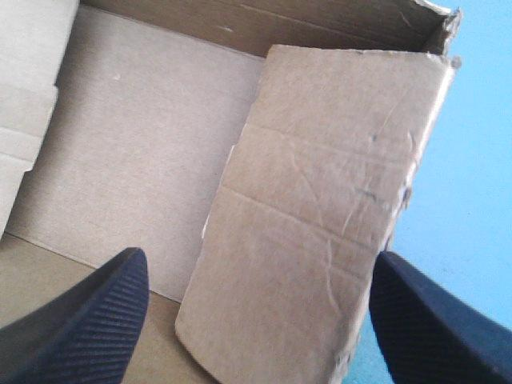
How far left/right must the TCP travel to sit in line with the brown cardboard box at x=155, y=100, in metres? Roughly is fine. left 0.07 m
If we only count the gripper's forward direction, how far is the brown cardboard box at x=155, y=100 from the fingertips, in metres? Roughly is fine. ~0.18 m
